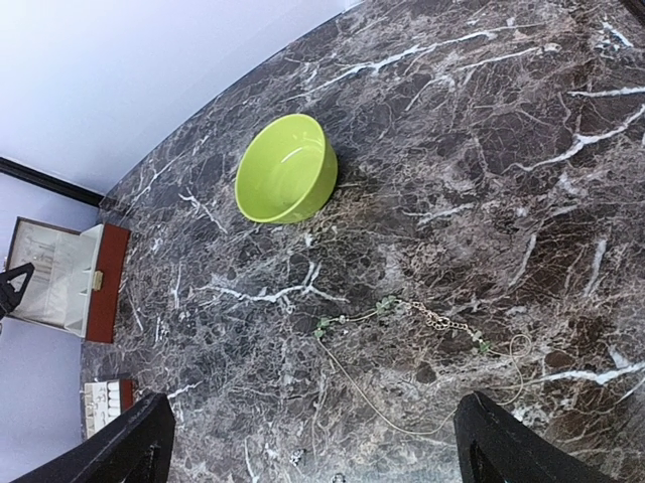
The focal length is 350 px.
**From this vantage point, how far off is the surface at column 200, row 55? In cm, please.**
The surface at column 200, row 55 sits about 49.9cm away.

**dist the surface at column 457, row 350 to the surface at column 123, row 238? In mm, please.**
It's about 622mm.

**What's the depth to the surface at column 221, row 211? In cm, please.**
About 44.4cm.

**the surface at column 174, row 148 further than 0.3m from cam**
Yes

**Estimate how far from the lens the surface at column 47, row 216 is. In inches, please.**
29.2in, roughly.

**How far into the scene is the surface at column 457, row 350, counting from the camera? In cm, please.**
Depth: 22.7cm.

